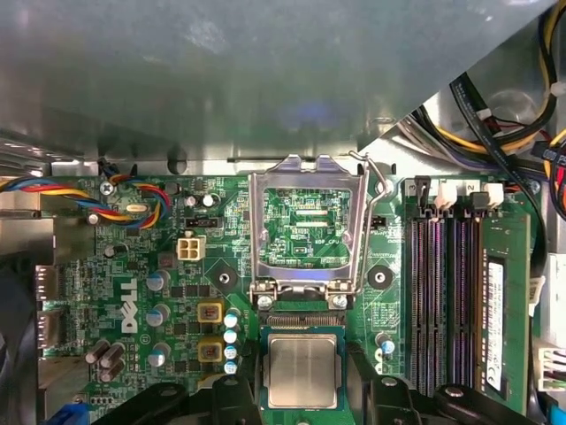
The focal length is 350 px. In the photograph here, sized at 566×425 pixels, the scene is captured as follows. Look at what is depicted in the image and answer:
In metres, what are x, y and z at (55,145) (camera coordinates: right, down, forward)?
(-0.090, -0.028, 0.136)

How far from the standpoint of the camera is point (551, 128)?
17.7 cm

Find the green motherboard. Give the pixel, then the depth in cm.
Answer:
(160,230), 16.9 cm

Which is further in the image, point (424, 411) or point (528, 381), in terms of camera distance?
point (528, 381)

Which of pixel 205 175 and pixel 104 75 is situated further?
pixel 205 175

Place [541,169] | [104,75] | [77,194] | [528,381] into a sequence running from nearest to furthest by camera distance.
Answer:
[104,75] → [77,194] → [528,381] → [541,169]

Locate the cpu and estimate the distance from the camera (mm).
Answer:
(302, 370), 152 mm

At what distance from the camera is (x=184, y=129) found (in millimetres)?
112

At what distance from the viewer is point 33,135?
0.119 meters

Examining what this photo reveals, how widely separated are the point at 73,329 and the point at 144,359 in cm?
3.8

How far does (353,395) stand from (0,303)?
122 millimetres

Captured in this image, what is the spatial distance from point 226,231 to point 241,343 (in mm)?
55

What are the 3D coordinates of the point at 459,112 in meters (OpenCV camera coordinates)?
(0.087, -0.052, 0.172)

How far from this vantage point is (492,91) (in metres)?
0.180

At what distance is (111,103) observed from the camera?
0.276 feet

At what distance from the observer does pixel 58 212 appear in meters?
0.154

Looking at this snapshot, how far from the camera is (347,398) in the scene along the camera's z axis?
0.144 meters

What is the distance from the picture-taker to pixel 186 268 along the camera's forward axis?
169mm

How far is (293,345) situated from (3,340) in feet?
0.342
